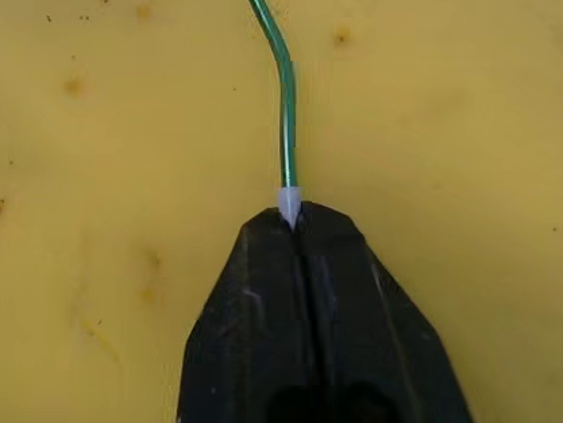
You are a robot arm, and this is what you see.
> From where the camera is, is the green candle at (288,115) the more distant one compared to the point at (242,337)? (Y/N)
Y
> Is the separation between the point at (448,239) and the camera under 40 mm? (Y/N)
N
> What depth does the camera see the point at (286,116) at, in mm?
102
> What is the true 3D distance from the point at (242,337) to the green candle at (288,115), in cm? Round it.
5
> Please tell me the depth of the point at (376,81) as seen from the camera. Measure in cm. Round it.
10
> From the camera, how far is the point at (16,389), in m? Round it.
0.09
